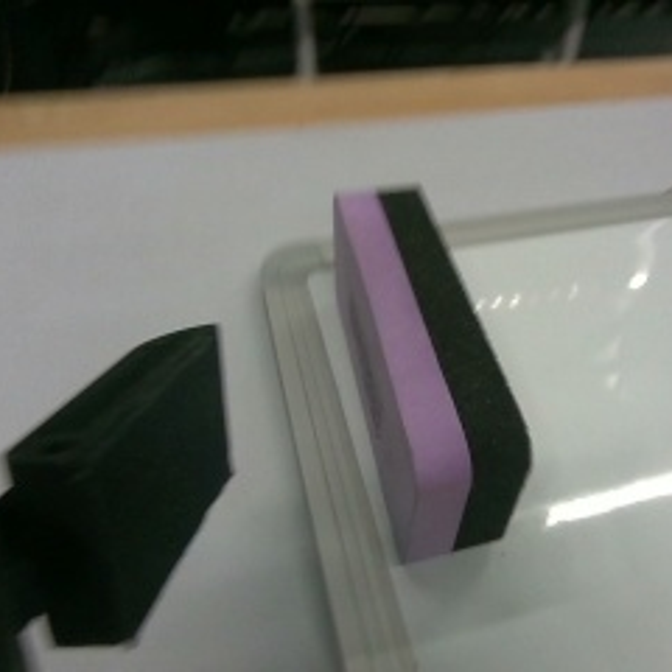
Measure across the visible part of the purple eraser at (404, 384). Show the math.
Actual size ~ 11.0 cm
Opposite edges: (360, 193), (444, 553)
Size in the image = sqrt((444 - 360)**2 + (553 - 193)**2) = 370 px
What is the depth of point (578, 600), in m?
0.162
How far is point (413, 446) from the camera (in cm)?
13.2
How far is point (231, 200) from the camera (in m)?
0.284
